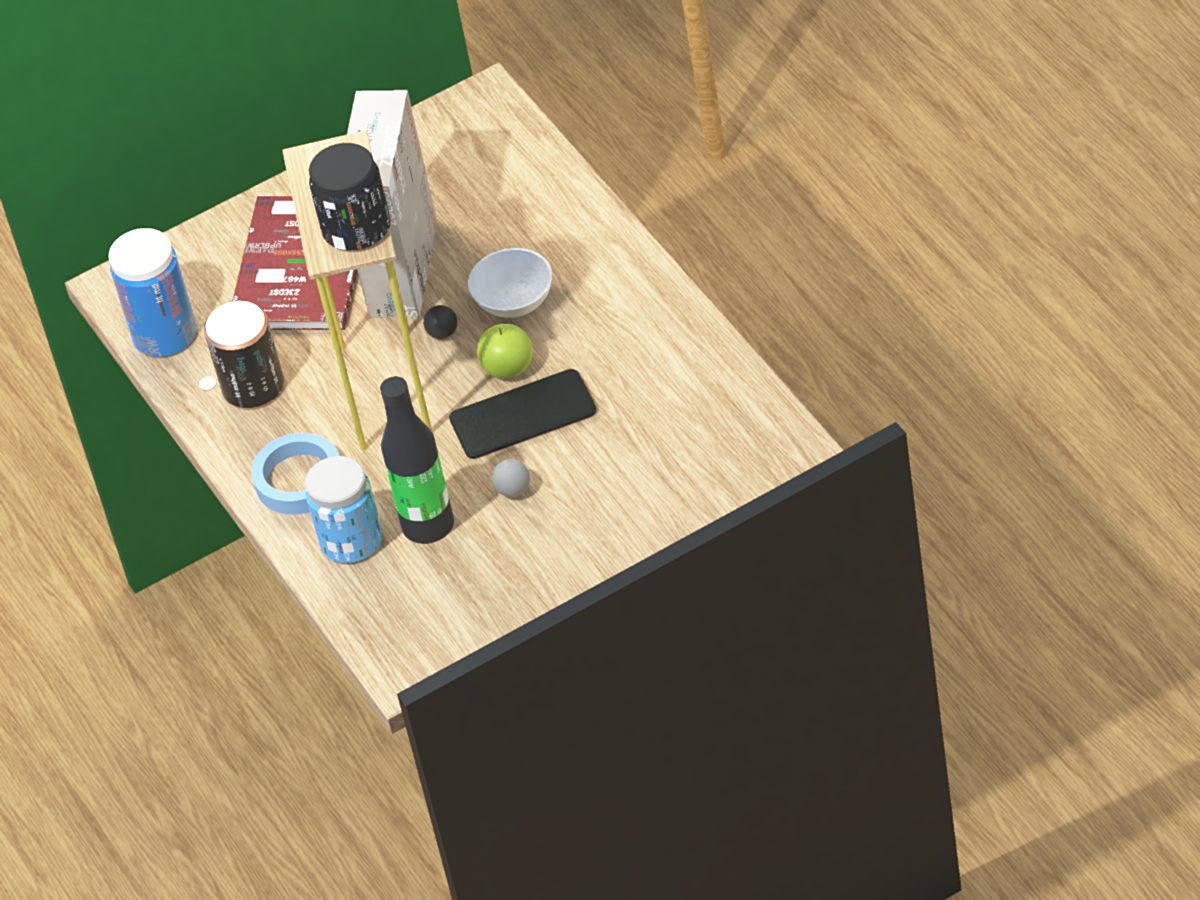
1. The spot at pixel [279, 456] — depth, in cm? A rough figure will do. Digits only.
510
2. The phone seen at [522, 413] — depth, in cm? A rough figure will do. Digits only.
510
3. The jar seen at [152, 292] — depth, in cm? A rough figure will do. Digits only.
515
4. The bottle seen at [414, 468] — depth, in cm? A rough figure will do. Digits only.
490
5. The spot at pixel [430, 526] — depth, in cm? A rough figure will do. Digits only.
498
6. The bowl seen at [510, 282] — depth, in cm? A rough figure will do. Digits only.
524
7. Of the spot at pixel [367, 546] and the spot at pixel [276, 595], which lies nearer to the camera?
spot at pixel [367, 546]
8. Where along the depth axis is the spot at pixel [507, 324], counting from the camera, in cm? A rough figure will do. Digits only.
513
